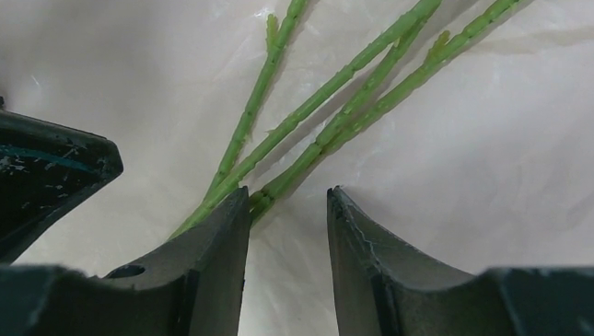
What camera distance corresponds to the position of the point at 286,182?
15.5 cm

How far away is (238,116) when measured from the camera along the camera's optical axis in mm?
158

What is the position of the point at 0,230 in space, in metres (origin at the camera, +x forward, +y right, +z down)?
(0.102, -0.077, 0.016)

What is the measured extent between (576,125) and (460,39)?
48 millimetres

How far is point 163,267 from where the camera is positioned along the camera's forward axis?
2.99 inches

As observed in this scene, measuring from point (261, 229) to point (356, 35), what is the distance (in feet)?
0.273

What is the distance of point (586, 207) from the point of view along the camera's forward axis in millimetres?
136

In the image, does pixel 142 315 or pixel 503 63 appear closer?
pixel 142 315

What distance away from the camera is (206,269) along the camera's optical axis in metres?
0.077

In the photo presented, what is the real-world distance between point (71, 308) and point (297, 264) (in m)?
0.124

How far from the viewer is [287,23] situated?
5.93 inches

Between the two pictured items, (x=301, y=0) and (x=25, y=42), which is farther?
(x=25, y=42)

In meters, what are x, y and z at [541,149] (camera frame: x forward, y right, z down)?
(0.138, 0.085, -0.006)

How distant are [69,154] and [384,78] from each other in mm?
107

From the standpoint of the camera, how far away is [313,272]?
0.155 meters

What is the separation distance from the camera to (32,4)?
0.173 meters

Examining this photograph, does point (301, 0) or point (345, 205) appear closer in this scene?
point (345, 205)
